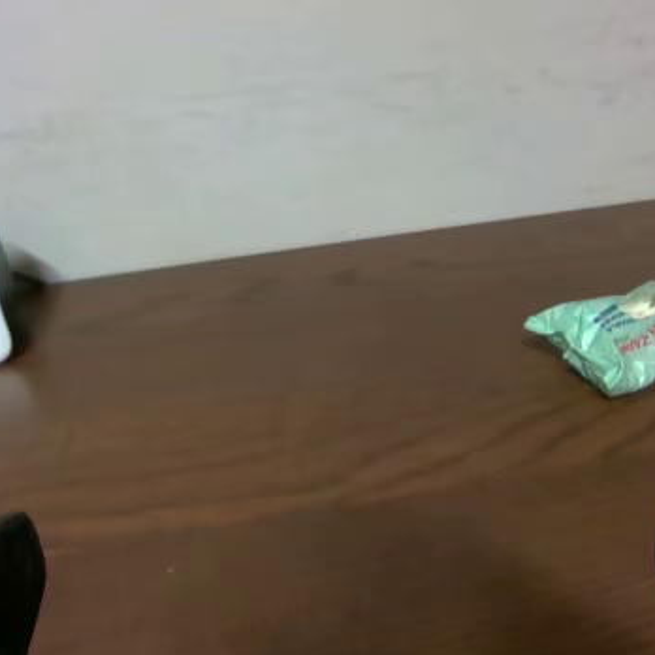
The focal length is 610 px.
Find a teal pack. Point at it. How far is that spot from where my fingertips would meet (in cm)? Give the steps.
Where the fingertips would meet: pixel (333, 560), depth: about 9.5 cm
Teal pack: pixel (631, 337), depth: about 38.8 cm
Forward = object depth - fingertip depth = 38.8 - 9.5 = 29.3 cm
Right of the fingertips: about 18.9 cm
Down from the fingertips: about -3.4 cm
Straight-line distance = sqrt(forward^2 + right^2 + down^2) = sqrt(29.3^2 + 18.9^2 + (-3.4)^2) = 35.0 cm
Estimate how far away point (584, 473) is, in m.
0.330
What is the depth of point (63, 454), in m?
0.378
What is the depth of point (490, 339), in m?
0.449
